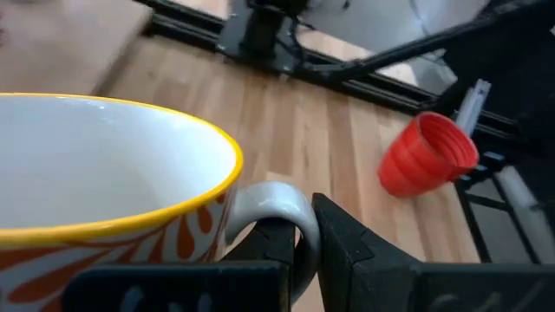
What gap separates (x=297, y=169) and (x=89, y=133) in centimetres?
28.2

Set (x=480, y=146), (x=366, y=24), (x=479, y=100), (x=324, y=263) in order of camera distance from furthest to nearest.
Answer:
(x=366, y=24)
(x=480, y=146)
(x=479, y=100)
(x=324, y=263)

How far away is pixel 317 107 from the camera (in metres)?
0.462

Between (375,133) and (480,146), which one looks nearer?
(375,133)

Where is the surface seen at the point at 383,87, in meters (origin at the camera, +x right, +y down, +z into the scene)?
(0.204, -0.137, 0.547)

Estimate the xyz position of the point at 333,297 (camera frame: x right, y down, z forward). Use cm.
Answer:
(1.4, 3.6, 7.3)

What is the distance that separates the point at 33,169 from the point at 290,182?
0.906ft

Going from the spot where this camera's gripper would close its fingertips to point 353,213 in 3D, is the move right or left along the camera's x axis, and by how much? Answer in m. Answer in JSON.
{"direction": "right", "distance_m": 0.086}

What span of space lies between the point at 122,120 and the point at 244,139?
10.17 inches

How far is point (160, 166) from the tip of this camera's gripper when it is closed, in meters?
0.063

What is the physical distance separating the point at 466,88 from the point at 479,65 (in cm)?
4.1

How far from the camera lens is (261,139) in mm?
385

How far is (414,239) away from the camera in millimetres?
373

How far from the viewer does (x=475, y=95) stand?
18.43 inches

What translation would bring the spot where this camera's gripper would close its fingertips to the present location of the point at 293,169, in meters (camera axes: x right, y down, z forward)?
(0.008, -0.004, 0.265)

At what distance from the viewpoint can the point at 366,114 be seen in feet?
1.628

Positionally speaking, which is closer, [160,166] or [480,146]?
[160,166]

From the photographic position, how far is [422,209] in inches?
16.07

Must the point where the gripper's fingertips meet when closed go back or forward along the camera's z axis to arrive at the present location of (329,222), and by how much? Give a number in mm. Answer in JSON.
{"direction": "back", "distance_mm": 30}

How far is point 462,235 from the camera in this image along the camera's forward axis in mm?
404

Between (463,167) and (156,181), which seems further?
(463,167)

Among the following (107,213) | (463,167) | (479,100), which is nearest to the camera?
(107,213)

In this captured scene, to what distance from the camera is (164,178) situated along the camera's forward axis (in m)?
0.117

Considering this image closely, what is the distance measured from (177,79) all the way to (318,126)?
21.9cm

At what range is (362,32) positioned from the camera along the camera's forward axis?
8.189ft

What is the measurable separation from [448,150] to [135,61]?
44.6 centimetres

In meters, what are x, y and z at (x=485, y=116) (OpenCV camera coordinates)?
(0.433, -0.088, 0.586)
